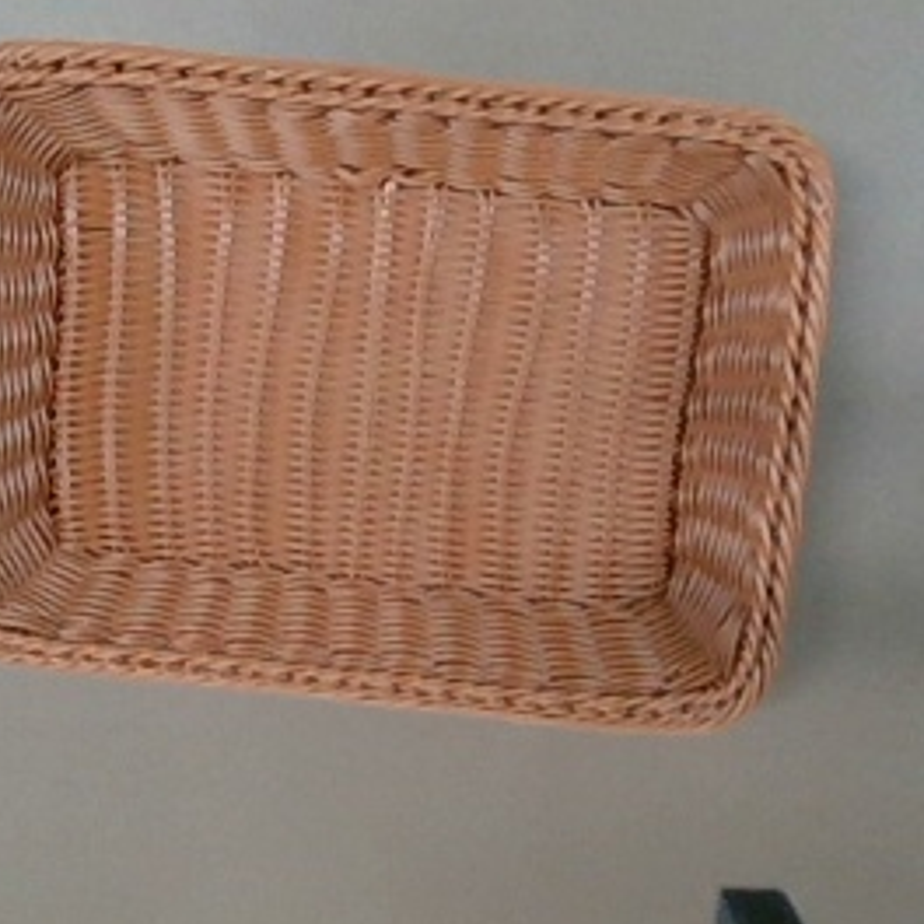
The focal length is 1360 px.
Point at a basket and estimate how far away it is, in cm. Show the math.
Location: (348, 383)
Edge pixels: (333, 695), (396, 76)
Size in pixels = √((396 - 333)² + (695 - 76)²) = 622 px
True size ≈ 24.4 cm
Depth = focal length × true size / size in pixels = 1360 × 24.4 / 622 = 53.4 cm
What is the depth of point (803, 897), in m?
0.618
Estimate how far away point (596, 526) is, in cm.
59.2
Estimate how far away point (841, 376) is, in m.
0.584
